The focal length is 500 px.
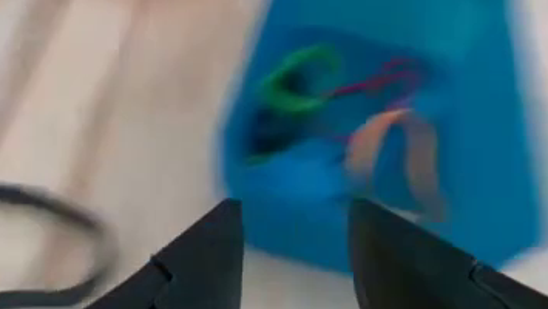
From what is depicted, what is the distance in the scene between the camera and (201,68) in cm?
29.7

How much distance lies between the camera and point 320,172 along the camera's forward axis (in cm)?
20.2

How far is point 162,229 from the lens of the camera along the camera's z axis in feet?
0.770

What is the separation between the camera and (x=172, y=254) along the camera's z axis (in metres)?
0.077

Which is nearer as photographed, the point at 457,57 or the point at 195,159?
the point at 195,159

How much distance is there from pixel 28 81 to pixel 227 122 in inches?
5.71

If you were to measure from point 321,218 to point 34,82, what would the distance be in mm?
184

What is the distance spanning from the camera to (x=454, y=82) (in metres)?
0.317

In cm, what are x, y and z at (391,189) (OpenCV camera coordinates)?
(6.1, 1.8, 26.5)

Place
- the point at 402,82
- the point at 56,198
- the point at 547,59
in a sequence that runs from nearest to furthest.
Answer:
the point at 56,198
the point at 402,82
the point at 547,59

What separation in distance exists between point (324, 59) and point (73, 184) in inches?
6.34

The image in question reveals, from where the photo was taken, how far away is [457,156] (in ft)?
0.905

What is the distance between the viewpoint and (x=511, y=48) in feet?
0.824

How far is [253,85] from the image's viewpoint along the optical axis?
0.240 metres

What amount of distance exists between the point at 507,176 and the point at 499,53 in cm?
7.7

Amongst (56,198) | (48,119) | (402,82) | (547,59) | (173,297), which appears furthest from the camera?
(547,59)

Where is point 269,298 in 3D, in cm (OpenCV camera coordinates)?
(-0.2, 6.4, 22.4)

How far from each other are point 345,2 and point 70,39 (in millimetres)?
173

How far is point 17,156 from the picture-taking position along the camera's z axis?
24.4 centimetres

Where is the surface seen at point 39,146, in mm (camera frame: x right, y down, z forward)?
(-121, -4, 249)

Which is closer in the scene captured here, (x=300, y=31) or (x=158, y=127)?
(x=158, y=127)

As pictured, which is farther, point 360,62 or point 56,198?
point 360,62

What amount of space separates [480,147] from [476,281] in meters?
0.202
